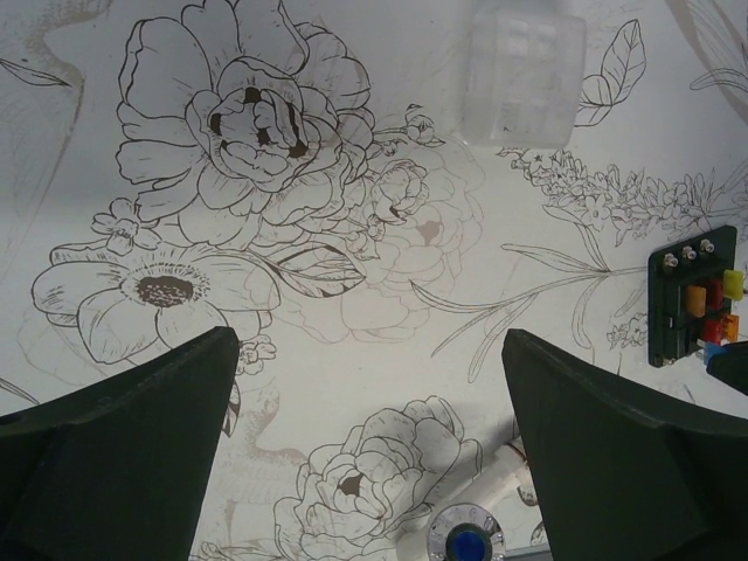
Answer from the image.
The along-axis distance from the fingertips to the red fuse at 713,326 works out to 8.0 cm.
With respect to the fingers, the red fuse at 713,326 is located on the right.
